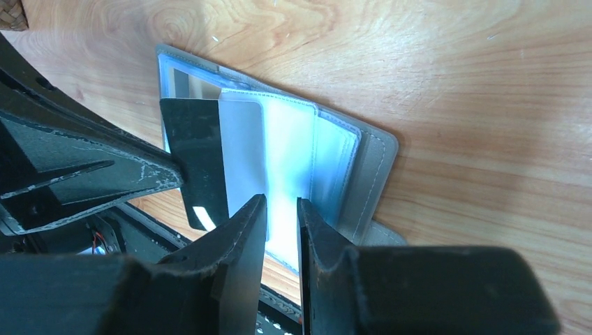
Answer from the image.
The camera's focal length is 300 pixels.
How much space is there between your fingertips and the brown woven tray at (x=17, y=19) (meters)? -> The fingertips are 0.390 m from the brown woven tray at (x=17, y=19).
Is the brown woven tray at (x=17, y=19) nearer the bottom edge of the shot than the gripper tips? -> No.
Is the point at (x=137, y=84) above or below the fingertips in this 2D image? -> The point at (x=137, y=84) appears above the fingertips in the 2D image.
